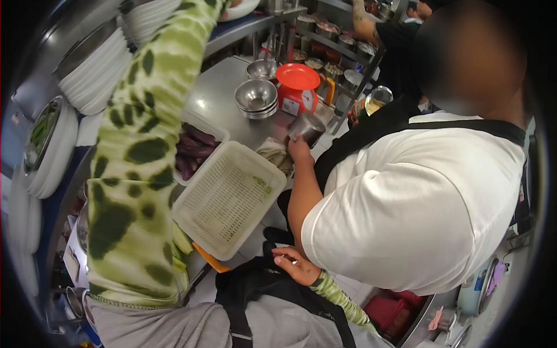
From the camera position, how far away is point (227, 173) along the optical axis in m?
0.615

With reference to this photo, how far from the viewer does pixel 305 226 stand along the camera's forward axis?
0.255m

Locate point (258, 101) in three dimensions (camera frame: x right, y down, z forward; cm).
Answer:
(-4.3, -29.2, 65.5)

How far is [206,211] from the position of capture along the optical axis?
0.565 meters

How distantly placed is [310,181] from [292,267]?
0.211 meters

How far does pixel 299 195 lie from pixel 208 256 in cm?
32.5

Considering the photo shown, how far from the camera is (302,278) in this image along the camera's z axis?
13.47 inches

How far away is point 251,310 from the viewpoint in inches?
8.29

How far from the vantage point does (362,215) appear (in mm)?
161

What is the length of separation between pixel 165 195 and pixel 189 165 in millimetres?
447

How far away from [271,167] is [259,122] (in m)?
0.274

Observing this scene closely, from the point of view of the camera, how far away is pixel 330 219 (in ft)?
0.700

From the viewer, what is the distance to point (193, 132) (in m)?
0.622

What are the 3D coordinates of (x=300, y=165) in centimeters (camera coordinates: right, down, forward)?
(8.6, -2.8, 48.3)

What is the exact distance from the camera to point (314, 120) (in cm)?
57.8

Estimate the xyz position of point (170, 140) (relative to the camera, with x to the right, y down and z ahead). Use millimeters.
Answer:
(-97, -34, 152)
